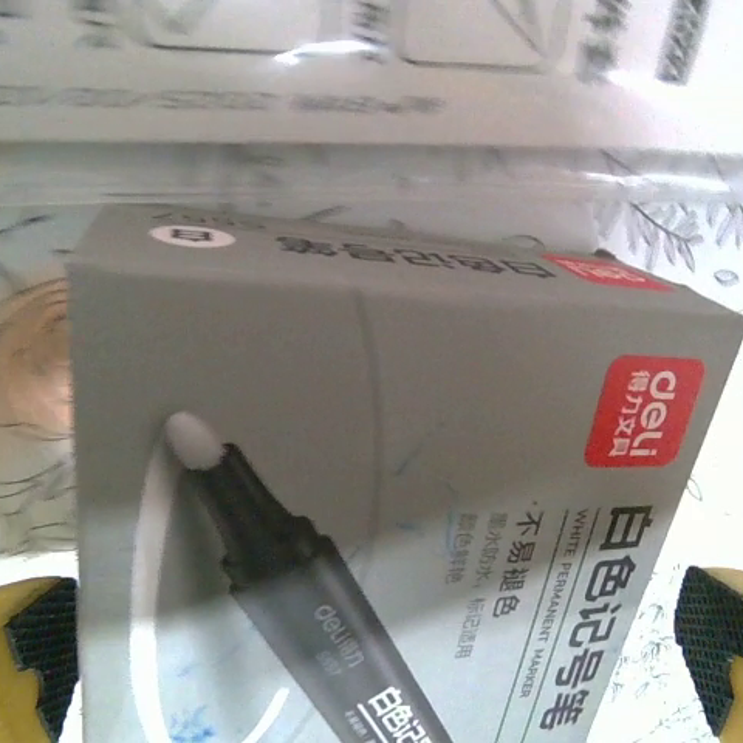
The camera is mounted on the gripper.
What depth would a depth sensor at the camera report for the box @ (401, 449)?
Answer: 0.070 metres
